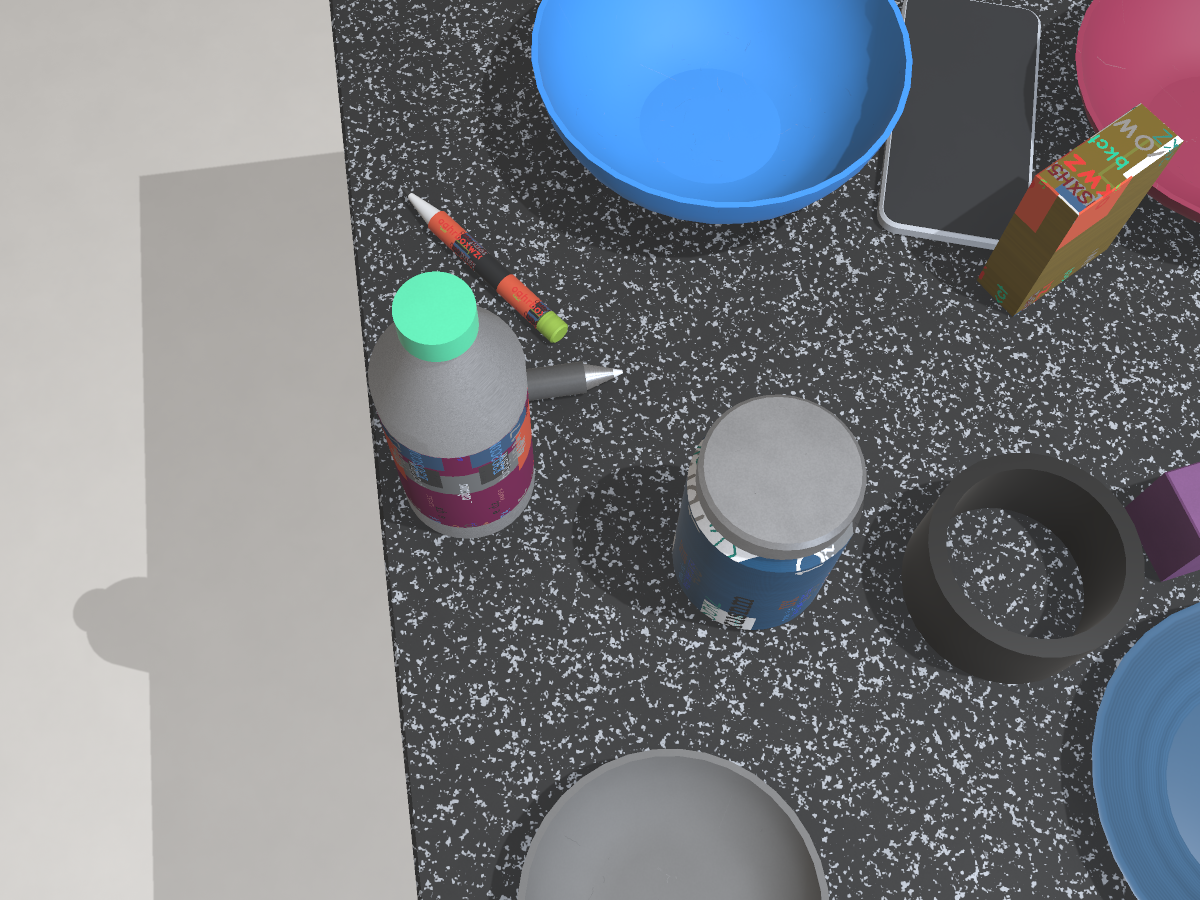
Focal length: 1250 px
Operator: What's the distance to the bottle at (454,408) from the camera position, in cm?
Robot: Approx. 46.9 cm
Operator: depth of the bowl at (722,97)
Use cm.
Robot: Approx. 67.8 cm
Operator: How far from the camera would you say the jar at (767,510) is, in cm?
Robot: Approx. 47.1 cm
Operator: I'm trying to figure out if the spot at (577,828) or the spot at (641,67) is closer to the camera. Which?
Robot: The spot at (577,828)
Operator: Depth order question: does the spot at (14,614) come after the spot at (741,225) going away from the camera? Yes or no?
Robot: Yes
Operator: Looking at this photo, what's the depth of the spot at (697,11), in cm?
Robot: Approx. 68.4 cm
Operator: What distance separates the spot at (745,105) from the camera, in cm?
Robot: Approx. 67.6 cm
